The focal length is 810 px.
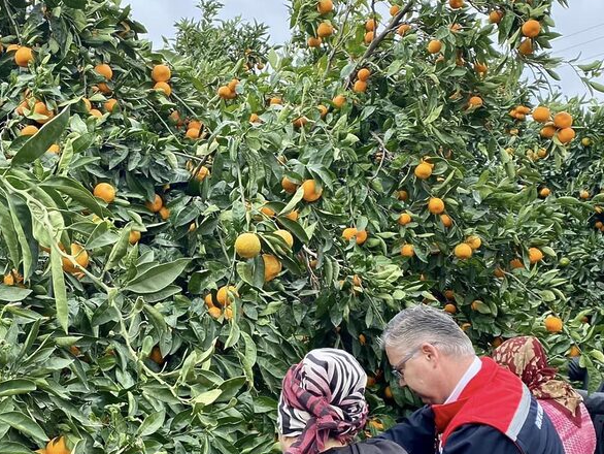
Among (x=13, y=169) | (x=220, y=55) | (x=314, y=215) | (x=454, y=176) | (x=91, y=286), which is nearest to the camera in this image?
(x=13, y=169)

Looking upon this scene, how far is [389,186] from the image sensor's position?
292 cm

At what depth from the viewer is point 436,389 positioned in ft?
6.79

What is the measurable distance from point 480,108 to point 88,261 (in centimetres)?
204

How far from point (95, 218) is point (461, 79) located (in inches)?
72.0

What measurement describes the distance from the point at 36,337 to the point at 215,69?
111 inches

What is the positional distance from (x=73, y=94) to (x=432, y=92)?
4.20 ft

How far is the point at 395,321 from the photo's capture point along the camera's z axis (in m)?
2.13

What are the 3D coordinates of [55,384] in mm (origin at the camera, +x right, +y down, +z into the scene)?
(-457, 290, 1453)

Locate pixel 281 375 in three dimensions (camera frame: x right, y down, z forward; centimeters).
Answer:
(-6, 40, 218)

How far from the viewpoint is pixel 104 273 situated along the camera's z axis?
175 cm

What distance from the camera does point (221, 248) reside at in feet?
7.66

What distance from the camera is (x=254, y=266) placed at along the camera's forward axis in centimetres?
204

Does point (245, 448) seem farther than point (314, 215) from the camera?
No

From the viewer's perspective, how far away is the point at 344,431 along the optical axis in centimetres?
161

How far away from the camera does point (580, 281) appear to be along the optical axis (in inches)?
207

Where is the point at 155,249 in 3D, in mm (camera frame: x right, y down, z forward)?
(-418, 63, 2283)

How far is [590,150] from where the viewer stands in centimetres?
567

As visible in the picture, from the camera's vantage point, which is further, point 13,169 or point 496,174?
point 496,174

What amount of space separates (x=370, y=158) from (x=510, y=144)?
1.22 metres

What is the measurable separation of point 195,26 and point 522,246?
15.1 feet

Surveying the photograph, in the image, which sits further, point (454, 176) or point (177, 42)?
point (177, 42)

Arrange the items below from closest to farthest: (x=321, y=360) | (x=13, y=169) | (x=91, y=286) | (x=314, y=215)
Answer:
(x=13, y=169)
(x=321, y=360)
(x=91, y=286)
(x=314, y=215)
